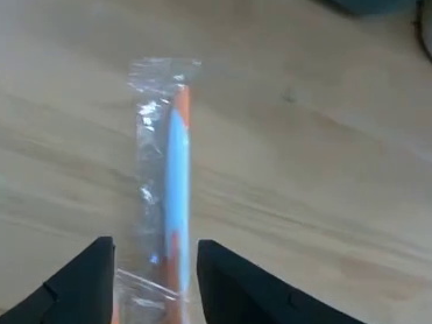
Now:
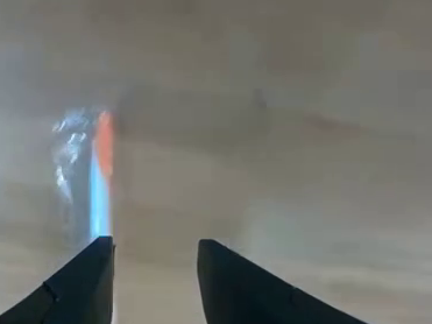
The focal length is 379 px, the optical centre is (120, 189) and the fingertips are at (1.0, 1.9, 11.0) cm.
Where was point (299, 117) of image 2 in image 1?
[313, 114]
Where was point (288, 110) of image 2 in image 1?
[306, 107]
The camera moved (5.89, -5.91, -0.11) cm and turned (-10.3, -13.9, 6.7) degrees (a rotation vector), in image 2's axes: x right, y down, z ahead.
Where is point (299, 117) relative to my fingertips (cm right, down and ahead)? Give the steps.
Same point in image 1: (313, 114)
Lens distortion: small
Corrected for the turn = (313, 114) rotated by (10.3, 13.9, -6.7) degrees = (449, -17)
Parallax in x = 449 - 299 = 150 px
Pixels from centre = 449 - 120 = 329 px
Depth = (focal length * move right - pixels from centre * move ahead) / parallax = (379 * 5.89 - 329 * (-0.11)) / 150 = (2232.31 - (-36.19)) / 150 = 2268.5 / 150 = 15.1 cm
Right of the camera = (x - centre x) * depth / focal length = (299 - 120) * 15.1 / 379 = 7.1 cm
Down from the camera = (y - centre y) * depth / focal length = (117 - 189) * 15.1 / 379 = -2.9 cm
From the fingertips = (right, down, depth) - fingertips = (7.1, -2.9, 15.1) - (1.0, 1.9, 11.0) = (6.1, -4.8, 4.1) cm
Between the fingers? no
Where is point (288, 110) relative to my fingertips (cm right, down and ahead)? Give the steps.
Same point in image 1: (306, 107)
Lens distortion: small
Corrected for the turn = (306, 107) rotated by (10.3, 13.9, -6.7) degrees = (439, -24)
Parallax in x = 439 - 288 = 151 px
Pixels from centre = 439 - 120 = 319 px
Depth = (focal length * move right - pixels from centre * move ahead) / parallax = (379 * 5.89 - 319 * (-0.11)) / 151 = (2232.31 - (-35.09)) / 151 = 2267.4 / 151 = 15.0 cm
Right of the camera = (x - centre x) * depth / focal length = (288 - 120) * 15.0 / 379 = 6.6 cm
Down from the camera = (y - centre y) * depth / focal length = (110 - 189) * 15.0 / 379 = -3.1 cm
From the fingertips = (right, down, depth) - fingertips = (6.6, -3.1, 15.0) - (1.0, 1.9, 11.0) = (5.6, -5.0, 4.0) cm
Between the fingers? no
